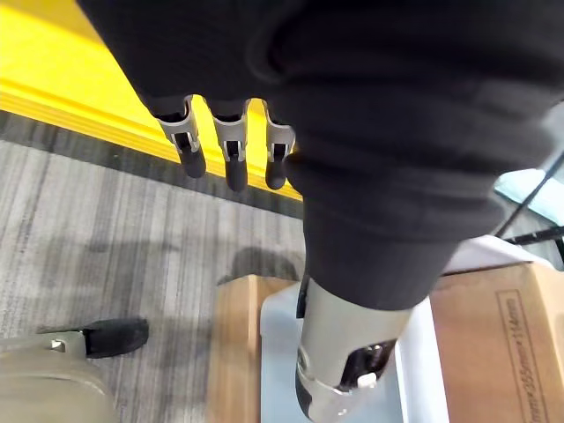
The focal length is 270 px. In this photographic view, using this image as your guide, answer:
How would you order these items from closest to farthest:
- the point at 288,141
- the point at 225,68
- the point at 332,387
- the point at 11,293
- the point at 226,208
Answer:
the point at 225,68, the point at 332,387, the point at 288,141, the point at 11,293, the point at 226,208

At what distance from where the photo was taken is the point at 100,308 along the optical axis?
1.619 ft

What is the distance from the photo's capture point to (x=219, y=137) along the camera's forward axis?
0.508 ft

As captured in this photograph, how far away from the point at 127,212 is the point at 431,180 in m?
0.630

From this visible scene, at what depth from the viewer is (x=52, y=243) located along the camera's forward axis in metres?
0.491

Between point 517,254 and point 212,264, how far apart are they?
0.543 meters

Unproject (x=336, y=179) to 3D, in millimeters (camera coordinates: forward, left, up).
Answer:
(64, -11, 10)

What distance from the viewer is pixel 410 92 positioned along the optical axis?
4.7cm

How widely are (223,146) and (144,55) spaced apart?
3.70 inches

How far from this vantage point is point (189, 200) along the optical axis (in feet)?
2.089

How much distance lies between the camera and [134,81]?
0.268 feet

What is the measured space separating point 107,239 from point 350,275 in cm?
59.6

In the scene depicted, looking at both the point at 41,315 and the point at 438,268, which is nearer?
the point at 438,268

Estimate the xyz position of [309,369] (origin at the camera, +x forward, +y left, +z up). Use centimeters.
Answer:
(10.6, -0.8, -5.9)

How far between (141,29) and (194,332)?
0.590m

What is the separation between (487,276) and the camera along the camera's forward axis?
0.854 feet

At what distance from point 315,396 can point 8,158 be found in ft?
2.262

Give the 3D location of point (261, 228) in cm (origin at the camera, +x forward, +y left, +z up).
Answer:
(71.2, 7.6, -2.2)

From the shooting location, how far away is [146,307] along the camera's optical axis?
1.735ft

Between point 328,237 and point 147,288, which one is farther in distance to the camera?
point 147,288

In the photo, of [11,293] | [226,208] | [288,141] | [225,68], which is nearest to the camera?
[225,68]

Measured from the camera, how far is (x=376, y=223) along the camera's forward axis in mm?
63

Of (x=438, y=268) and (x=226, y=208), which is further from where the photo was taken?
(x=226, y=208)
